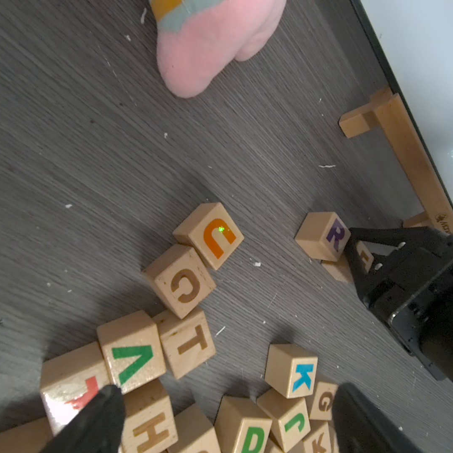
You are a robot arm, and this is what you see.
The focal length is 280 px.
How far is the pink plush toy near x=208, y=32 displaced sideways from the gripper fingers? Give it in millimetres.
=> 7 mm left
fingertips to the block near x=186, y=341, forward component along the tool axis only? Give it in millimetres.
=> 61 mm
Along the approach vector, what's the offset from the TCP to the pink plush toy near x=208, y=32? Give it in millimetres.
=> 107 mm
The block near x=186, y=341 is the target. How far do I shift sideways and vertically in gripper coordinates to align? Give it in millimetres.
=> 21 mm left, then 35 mm down
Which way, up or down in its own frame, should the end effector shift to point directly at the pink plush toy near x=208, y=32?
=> up
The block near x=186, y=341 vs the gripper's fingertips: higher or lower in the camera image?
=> higher
